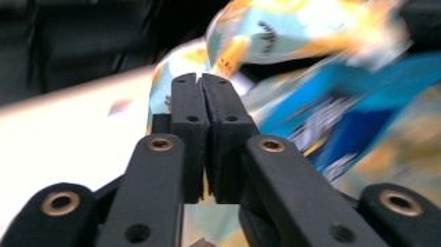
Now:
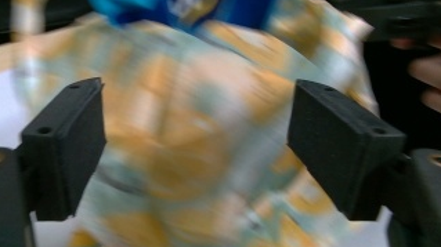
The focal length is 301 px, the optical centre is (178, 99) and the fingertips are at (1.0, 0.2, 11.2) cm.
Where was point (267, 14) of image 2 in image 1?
[379, 134]
